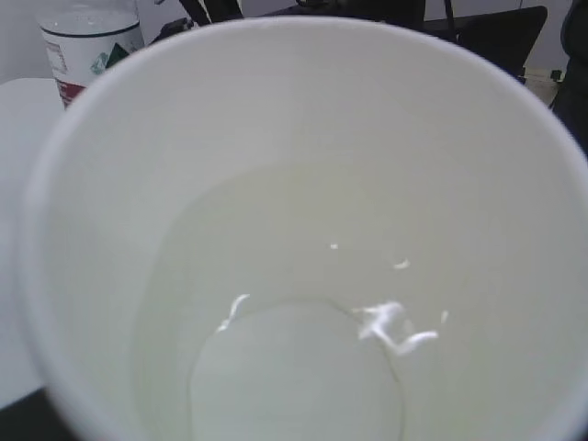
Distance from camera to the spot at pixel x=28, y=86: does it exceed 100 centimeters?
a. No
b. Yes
a

